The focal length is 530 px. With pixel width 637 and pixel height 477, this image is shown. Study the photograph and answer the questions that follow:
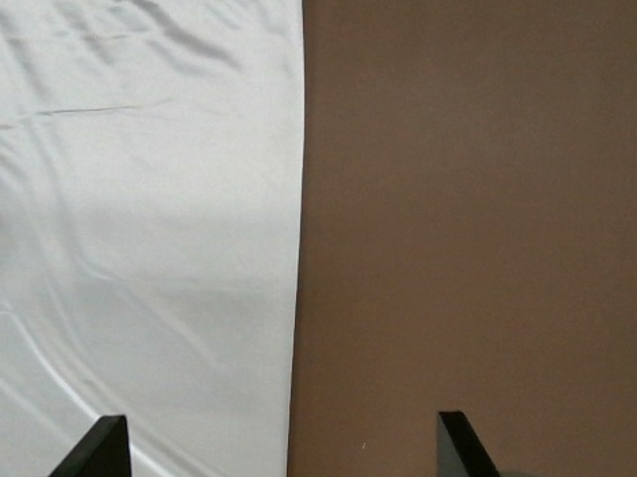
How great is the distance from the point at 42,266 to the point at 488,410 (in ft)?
1.834

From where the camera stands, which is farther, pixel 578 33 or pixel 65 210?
pixel 65 210

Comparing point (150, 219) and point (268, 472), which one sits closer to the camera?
point (150, 219)

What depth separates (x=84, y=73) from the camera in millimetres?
585

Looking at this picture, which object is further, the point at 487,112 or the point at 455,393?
the point at 455,393

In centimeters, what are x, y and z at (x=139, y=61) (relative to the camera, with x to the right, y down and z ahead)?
(-19.9, -19.8, 57.9)

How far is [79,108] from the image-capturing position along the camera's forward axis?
59.1cm

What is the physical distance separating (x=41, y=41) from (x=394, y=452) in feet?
2.073

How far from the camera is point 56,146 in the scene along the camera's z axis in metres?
0.599

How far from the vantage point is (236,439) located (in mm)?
643

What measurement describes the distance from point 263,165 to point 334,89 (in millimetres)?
116

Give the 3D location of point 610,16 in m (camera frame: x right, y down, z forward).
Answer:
(0.312, -0.238, 0.551)

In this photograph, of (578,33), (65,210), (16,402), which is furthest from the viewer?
(16,402)

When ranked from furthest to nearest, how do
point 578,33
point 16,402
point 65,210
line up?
point 16,402, point 65,210, point 578,33

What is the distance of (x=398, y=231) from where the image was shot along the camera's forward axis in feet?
1.957

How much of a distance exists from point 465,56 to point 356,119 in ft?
0.448

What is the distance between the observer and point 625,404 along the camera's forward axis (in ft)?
2.018

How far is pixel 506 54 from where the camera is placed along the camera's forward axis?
0.562 m

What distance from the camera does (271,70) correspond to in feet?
1.883

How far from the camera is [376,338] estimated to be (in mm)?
617

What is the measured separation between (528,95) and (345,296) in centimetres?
30.2

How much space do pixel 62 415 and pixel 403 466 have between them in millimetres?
426

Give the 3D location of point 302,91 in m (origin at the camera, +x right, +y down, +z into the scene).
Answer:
(-0.018, -0.163, 0.576)
